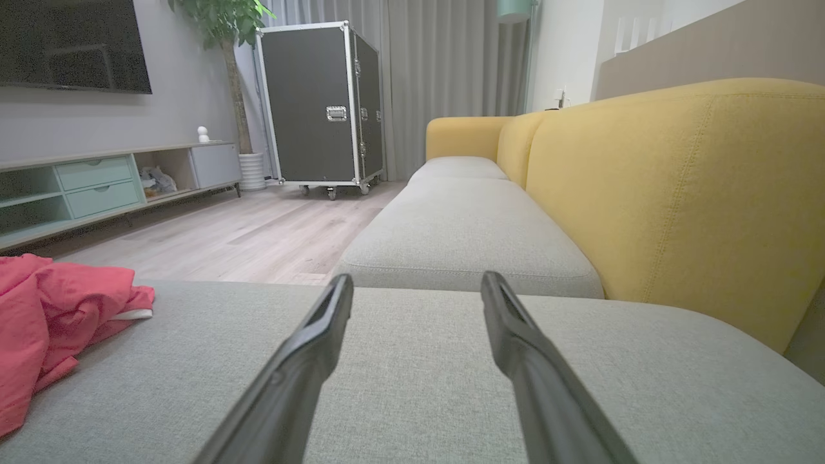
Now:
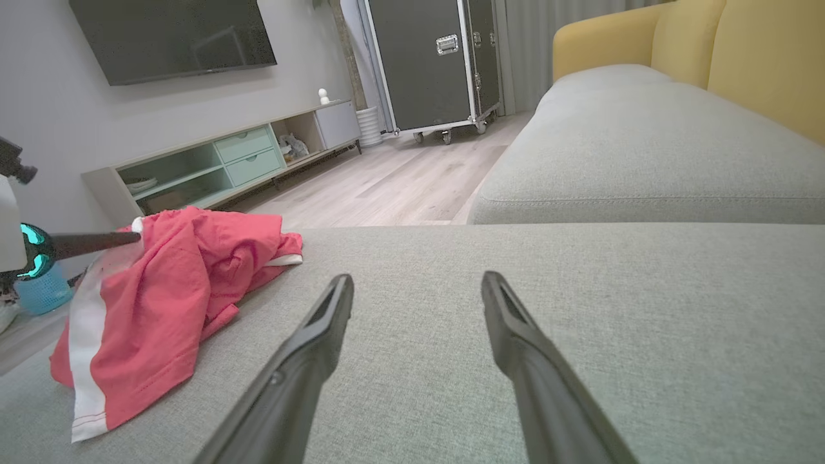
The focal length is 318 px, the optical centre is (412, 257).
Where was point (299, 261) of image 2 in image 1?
[148, 316]
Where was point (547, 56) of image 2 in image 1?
[423, 138]
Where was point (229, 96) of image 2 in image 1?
[85, 117]
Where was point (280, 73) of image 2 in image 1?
[154, 103]
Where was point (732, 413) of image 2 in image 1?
[437, 414]
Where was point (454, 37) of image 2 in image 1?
[343, 108]
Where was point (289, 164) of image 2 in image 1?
[149, 199]
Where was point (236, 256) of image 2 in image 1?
[80, 310]
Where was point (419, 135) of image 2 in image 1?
[304, 187]
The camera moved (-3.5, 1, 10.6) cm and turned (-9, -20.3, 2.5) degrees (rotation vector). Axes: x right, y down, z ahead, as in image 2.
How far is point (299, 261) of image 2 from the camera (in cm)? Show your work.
Same point in image 1: (148, 316)
Lens distortion: small
Corrected for the turn = (148, 316) rotated by (9, 20.3, -2.5) degrees = (304, 266)
Disparity in x = 304 - 299 = 5 px, too small to triangulate
Estimated depth ≈ 38.1 cm
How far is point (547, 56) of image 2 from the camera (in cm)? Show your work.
Same point in image 1: (423, 138)
Lens distortion: small
Corrected for the turn = (423, 138) rotated by (9, 20.3, -2.5) degrees = (541, 61)
Disparity in x = 541 - 547 = -6 px, too small to triangulate
Estimated depth ≈ 291.7 cm
